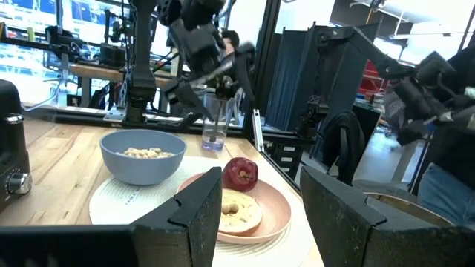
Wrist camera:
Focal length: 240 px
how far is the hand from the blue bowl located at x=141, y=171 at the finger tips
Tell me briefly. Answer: Around 33.2 cm, I'd say.
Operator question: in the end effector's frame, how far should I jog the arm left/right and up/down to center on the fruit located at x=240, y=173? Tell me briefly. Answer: Move 1.1 cm left and 15.1 cm down.
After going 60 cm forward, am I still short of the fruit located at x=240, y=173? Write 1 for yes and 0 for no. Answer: 0
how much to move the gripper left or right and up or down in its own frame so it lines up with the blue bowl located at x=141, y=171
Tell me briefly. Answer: Shift 17.2 cm left and 13.3 cm down.
